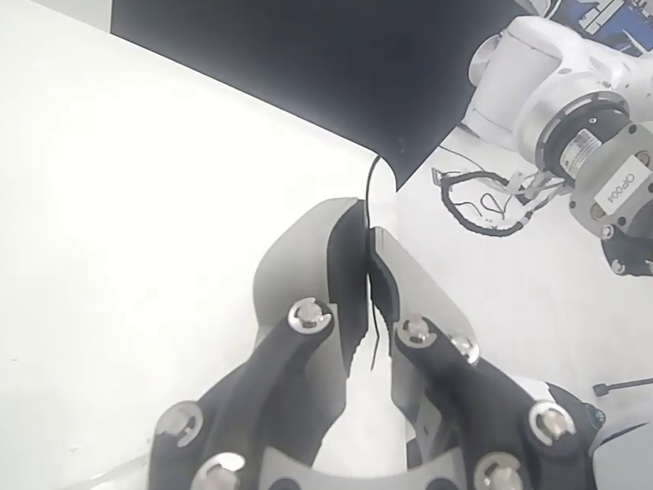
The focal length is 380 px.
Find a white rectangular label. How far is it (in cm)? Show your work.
Location: (634, 171)
Edge pixels: (601, 206), (642, 163)
Size in the image = sqrt((642 - 601)**2 + (206 - 163)**2) = 59 px
Actual size ~ 3.4 cm
Distance = focal length * actual size / size in the image = 380 * 3.4 / 59 = 21.9 cm
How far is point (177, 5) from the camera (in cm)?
68.4
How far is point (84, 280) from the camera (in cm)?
31.3
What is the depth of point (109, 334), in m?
0.30
